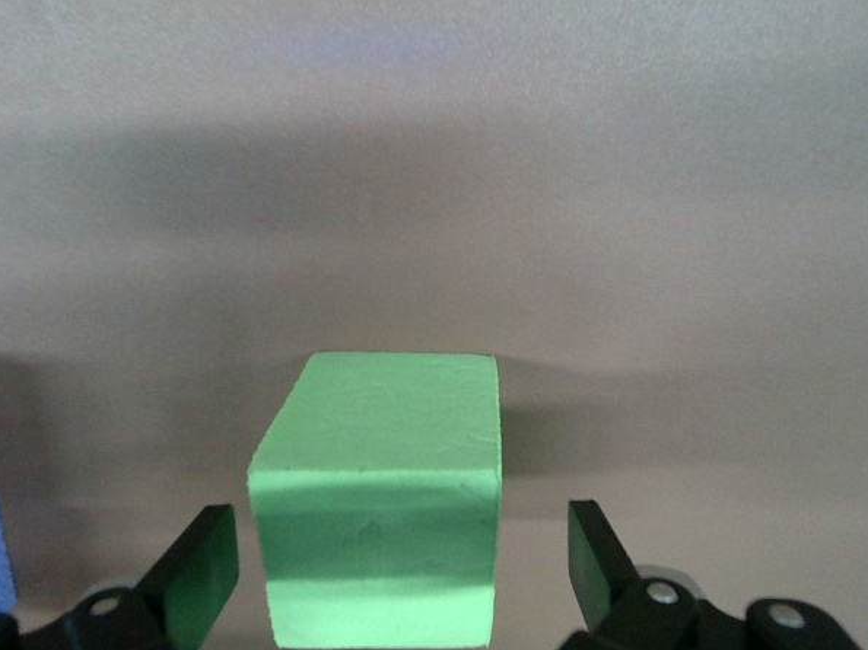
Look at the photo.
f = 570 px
> With the purple block near (2, 601) as the goal, is the required motion of the green block near (377, 475) to the left or to the right in the image?
left
> Gripper should close in on the green block near (377, 475). Down or up in the image?
up
> Is the purple block near (2, 601) closer to the camera than the green block near (377, 475)? Answer closer if so, farther if not.
farther
> To steer the gripper toward the purple block near (2, 601), which vertical direction in the image is correct?
down
